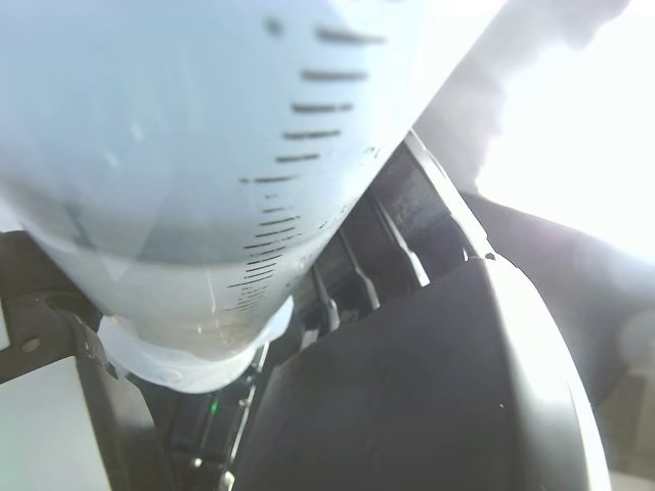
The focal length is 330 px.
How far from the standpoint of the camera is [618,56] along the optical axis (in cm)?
30.9

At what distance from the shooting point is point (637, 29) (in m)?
0.291
